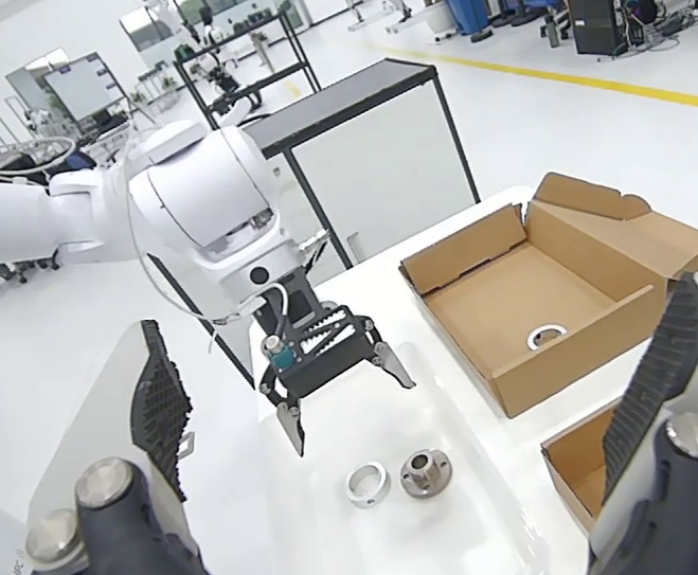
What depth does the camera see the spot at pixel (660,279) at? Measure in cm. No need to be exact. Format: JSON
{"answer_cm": 52}
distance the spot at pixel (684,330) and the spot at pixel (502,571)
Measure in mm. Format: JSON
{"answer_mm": 414}
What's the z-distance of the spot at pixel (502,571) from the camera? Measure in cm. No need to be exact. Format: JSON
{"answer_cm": 42}
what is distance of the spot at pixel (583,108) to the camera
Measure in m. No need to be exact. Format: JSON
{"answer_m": 2.90}
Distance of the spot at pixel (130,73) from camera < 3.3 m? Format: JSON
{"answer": false}
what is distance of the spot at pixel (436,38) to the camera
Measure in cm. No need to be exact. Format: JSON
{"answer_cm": 550}
